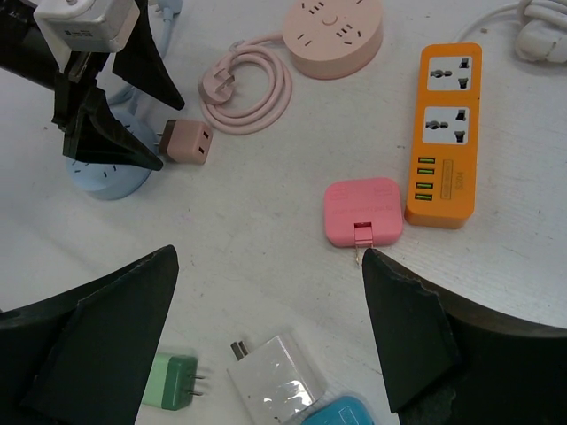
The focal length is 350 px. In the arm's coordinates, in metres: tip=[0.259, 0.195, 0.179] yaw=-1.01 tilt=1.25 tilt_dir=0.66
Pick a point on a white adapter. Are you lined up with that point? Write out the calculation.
White adapter: pixel (276, 382)
Spot straight below the gripper: (330, 299)
Error right in the image ≈ -0.039 m
Error up in the image ≈ -0.064 m
Image right, in the arm's axes = (cos(yaw), sin(yaw)) = (cos(-1.01), sin(-1.01)) = (0.532, -0.847)
Image up, in the arm's axes = (-sin(yaw), cos(yaw)) = (0.847, 0.532)
Move = error right * image right + error up * image up = -0.039 * (0.532, -0.847) + (-0.064) * (0.847, 0.532) = (-0.075, -0.001) m
New position = tip + move = (0.259, 0.195) + (-0.075, -0.001) = (0.184, 0.194) m
Distance to move = sqrt((-0.075)^2 + (-0.001)^2) = 0.075 m
Lined up (within 0.02 m)? 0.075 >= 0.02, so no
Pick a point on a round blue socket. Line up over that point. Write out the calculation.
Round blue socket: pixel (109, 181)
Spot straight below the gripper: (330, 299)
Error right in the image ≈ -0.224 m
Error up in the image ≈ 0.124 m
Image right, in the arm's axes = (cos(yaw), sin(yaw)) = (cos(-1.01), sin(-1.01)) = (0.532, -0.847)
Image up, in the arm's axes = (-sin(yaw), cos(yaw)) = (0.847, 0.532)
Move = error right * image right + error up * image up = -0.224 * (0.532, -0.847) + 0.124 * (0.847, 0.532) = (-0.014, 0.256) m
New position = tip + move = (0.259, 0.195) + (-0.014, 0.256) = (0.245, 0.451) m
Distance to move = sqrt((-0.014)^2 + 0.256^2) = 0.256 m
Lined up before moving (within 0.02 m)? 0.256 >= 0.02, so no
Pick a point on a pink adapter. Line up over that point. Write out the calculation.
Pink adapter: pixel (363, 208)
Spot straight below the gripper: (330, 299)
Error right in the image ≈ 0.035 m
Error up in the image ≈ 0.073 m
Image right, in the arm's axes = (cos(yaw), sin(yaw)) = (cos(-1.01), sin(-1.01)) = (0.532, -0.847)
Image up, in the arm's axes = (-sin(yaw), cos(yaw)) = (0.847, 0.532)
Move = error right * image right + error up * image up = 0.035 * (0.532, -0.847) + 0.073 * (0.847, 0.532) = (0.080, 0.009) m
New position = tip + move = (0.259, 0.195) + (0.080, 0.009) = (0.339, 0.204) m
Distance to move = sqrt(0.080^2 + 0.009^2) = 0.081 m
Lined up before moving (within 0.02 m)? 0.081 >= 0.02, so no
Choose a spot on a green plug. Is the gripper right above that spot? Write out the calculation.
Green plug: pixel (170, 387)
Spot straight below the gripper: (330, 299)
Error right in the image ≈ -0.132 m
Error up in the image ≈ -0.071 m
Image right, in the arm's axes = (cos(yaw), sin(yaw)) = (cos(-1.01), sin(-1.01)) = (0.532, -0.847)
Image up, in the arm's axes = (-sin(yaw), cos(yaw)) = (0.847, 0.532)
Move = error right * image right + error up * image up = -0.132 * (0.532, -0.847) + (-0.071) * (0.847, 0.532) = (-0.130, 0.074) m
New position = tip + move = (0.259, 0.195) + (-0.130, 0.074) = (0.129, 0.269) m
Distance to move = sqrt((-0.130)^2 + 0.074^2) = 0.150 m
Lined up (within 0.02 m)? 0.150 >= 0.02, so no
